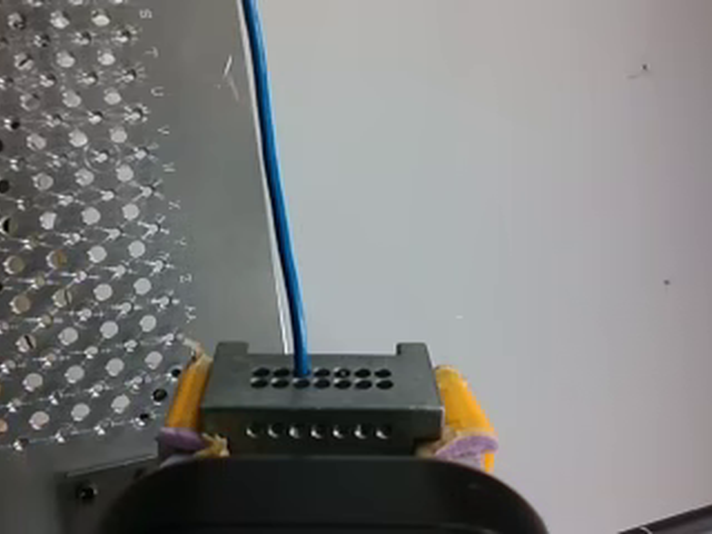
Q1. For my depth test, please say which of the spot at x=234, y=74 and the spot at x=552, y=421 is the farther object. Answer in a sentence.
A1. Out of the spot at x=234, y=74 and the spot at x=552, y=421, the one further from the camera is the spot at x=552, y=421.

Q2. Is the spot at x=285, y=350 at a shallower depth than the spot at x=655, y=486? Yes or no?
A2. Yes.

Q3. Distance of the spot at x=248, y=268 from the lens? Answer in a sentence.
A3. The z-distance from the camera to the spot at x=248, y=268 is 36.9 cm.

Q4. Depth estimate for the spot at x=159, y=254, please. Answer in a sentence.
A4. From where the picture was taken, the spot at x=159, y=254 is about 35.3 cm away.

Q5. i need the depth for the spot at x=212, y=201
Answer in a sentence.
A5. The spot at x=212, y=201 lies at roughly 36.2 cm from the camera.

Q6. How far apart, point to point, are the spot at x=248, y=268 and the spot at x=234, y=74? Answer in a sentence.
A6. The Euclidean distance from the spot at x=248, y=268 to the spot at x=234, y=74 measures 10.6 cm.

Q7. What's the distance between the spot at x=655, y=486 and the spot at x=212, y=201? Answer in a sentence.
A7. The spot at x=655, y=486 and the spot at x=212, y=201 sit about 38.4 cm from each other.

